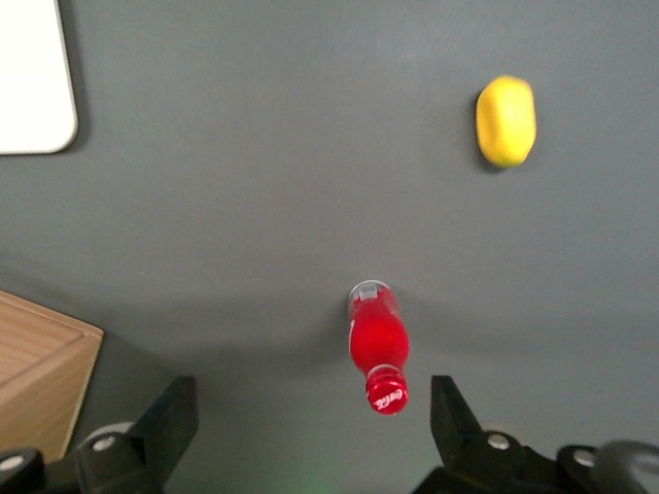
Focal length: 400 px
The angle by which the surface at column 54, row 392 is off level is 89°.
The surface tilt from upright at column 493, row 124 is 23°.
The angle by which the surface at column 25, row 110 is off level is 1°.
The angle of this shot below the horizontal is 78°.
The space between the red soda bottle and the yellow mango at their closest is 15.7 centimeters.
